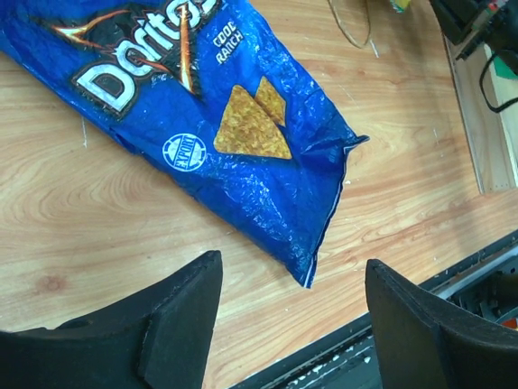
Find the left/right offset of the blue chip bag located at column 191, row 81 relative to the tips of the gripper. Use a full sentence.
Centering the tool tip on the blue chip bag located at column 191, row 81 calls for a sideways translation of 8.1 cm to the left.

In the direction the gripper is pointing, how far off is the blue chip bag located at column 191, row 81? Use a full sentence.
To be level with the blue chip bag located at column 191, row 81, the gripper must still advance 16.8 cm.

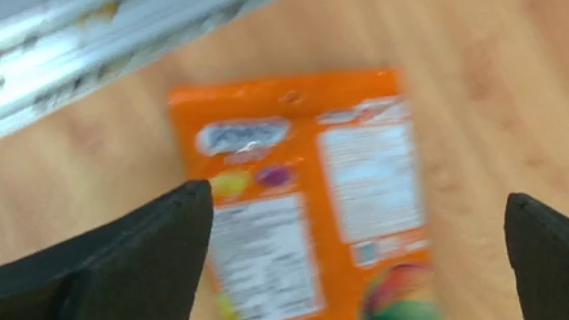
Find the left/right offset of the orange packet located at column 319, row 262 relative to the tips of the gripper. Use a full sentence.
Centering the tool tip on the orange packet located at column 319, row 262 calls for a sideways translation of 2.1 cm to the left.

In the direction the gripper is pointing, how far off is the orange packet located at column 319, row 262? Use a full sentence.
To be level with the orange packet located at column 319, row 262, the gripper must still advance 4.2 cm.

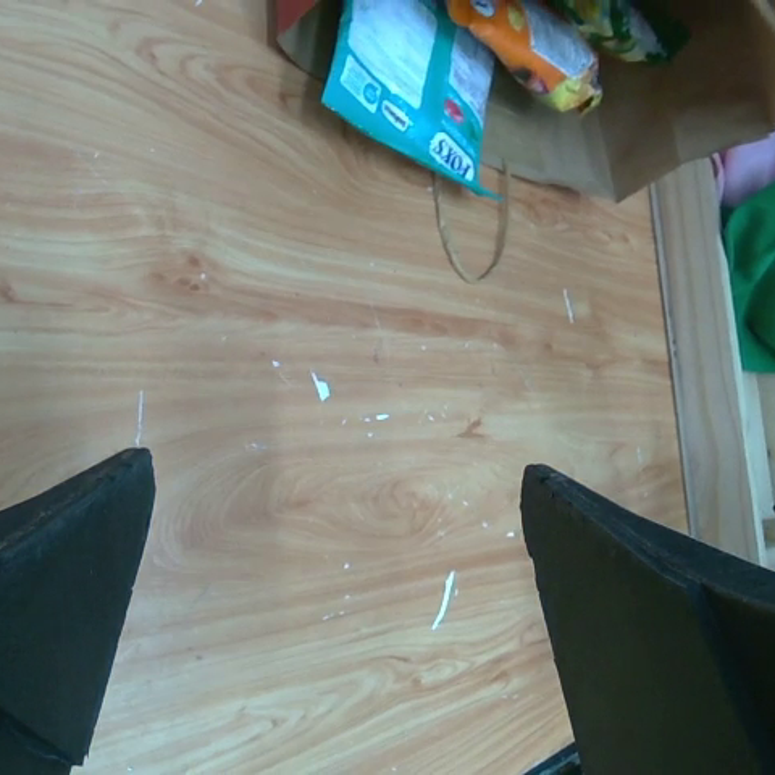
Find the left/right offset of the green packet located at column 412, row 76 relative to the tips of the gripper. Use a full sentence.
Centering the tool tip on the green packet located at column 412, row 76 calls for a sideways translation of 3.5 cm to the right.

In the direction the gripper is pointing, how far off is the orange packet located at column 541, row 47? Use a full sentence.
To be level with the orange packet located at column 541, row 47, the gripper must still advance 31.9 cm.

